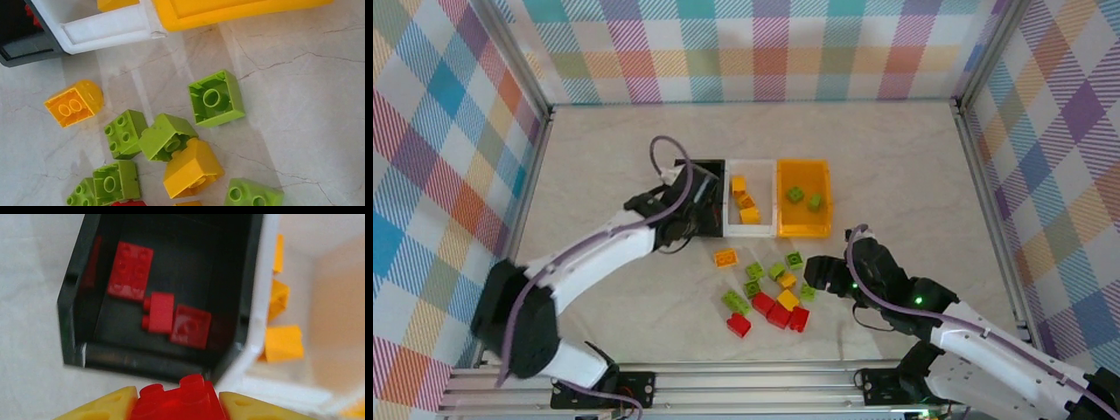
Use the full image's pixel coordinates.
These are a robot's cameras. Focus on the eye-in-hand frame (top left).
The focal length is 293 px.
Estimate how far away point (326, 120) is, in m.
0.186
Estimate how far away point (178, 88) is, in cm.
24.9
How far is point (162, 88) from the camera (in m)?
0.257
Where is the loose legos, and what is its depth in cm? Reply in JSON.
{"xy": [190, 172], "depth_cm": 19.2}
